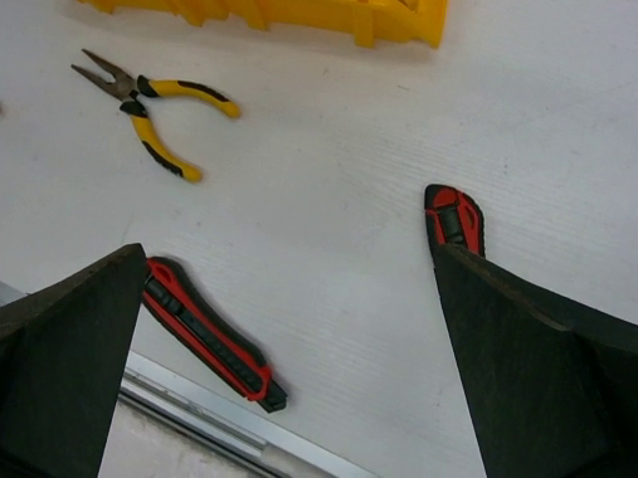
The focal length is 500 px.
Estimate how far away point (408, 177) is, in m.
0.371
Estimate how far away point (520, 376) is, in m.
0.094
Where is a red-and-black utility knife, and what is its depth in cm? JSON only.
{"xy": [171, 298], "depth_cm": 37.5}
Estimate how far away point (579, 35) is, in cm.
36.2
